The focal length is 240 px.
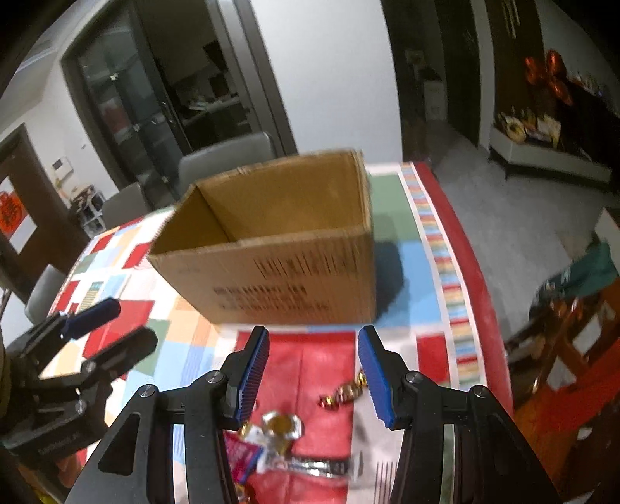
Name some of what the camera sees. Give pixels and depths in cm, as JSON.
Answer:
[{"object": "stray gold twist candy", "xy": [345, 392], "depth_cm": 21.7}]

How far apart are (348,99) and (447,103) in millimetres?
2469

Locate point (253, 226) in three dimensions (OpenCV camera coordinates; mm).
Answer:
(-94, -63, 361)

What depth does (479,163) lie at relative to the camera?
5.608 ft

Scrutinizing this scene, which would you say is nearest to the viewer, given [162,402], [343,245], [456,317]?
[162,402]

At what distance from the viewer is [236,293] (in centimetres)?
24.3

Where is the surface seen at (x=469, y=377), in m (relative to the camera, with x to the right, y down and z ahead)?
(0.172, 0.122, 0.202)

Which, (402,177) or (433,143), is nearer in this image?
(402,177)

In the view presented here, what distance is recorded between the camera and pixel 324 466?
0.171m

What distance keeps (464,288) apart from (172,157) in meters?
1.887

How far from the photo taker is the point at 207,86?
265.6cm

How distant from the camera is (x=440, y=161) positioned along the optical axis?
182.3cm

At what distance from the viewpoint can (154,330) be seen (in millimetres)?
348

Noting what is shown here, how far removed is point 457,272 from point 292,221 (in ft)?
0.816

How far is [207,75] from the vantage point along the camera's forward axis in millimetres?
2475

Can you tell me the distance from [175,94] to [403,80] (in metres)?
3.387

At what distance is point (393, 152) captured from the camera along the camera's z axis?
1.213 m

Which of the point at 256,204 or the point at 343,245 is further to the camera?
the point at 256,204
